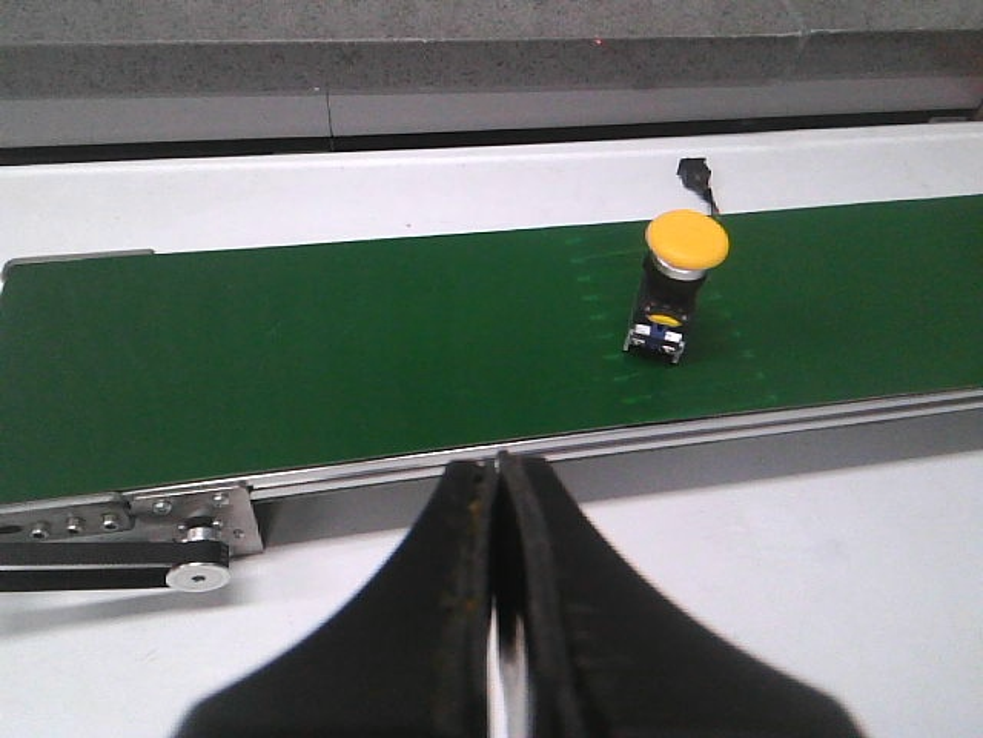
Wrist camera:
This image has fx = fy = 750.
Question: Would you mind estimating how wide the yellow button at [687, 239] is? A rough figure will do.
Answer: 4 cm

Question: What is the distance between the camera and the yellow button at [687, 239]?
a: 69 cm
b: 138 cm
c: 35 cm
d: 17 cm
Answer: c

